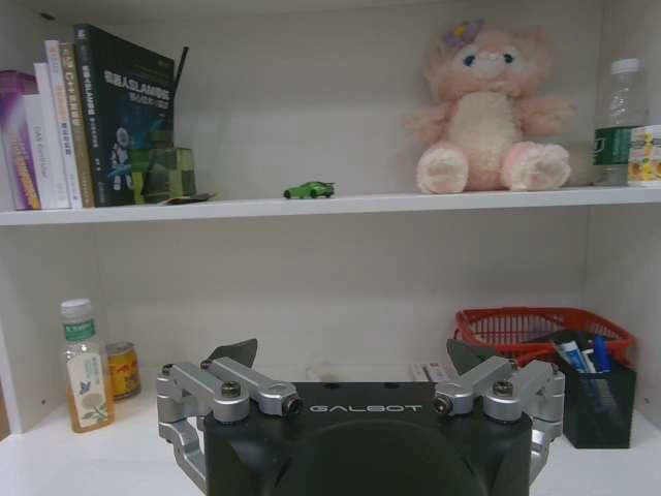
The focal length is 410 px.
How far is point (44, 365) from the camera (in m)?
0.678
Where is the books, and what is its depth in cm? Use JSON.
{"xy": [77, 118], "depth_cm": 59.1}
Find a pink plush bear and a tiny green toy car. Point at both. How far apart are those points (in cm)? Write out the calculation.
Pink plush bear: at (484, 115), depth ≈ 61.0 cm
Tiny green toy car: at (308, 188), depth ≈ 59.4 cm
Offset in the image plane ≈ 28.8 cm
Depth offset = 61.0 − 59.4 = 1.6 cm
Straight-line distance = √(offset in the image plane² + depth offset²) = √(28.8² + 1.6²) = 28.8 cm
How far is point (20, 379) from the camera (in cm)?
62.9
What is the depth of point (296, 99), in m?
0.745
